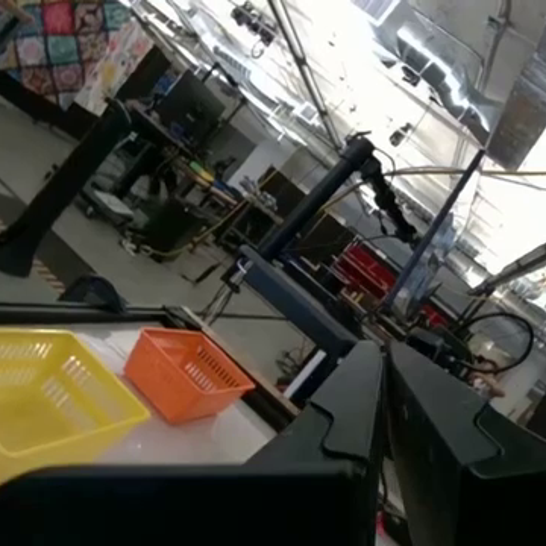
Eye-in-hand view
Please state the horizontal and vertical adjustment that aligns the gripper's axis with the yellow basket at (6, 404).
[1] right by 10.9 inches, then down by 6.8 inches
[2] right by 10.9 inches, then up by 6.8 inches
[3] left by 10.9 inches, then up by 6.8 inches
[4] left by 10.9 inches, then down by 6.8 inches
[4]
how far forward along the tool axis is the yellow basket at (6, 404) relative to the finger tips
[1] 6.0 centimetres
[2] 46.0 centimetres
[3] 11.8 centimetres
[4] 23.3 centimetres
[4]
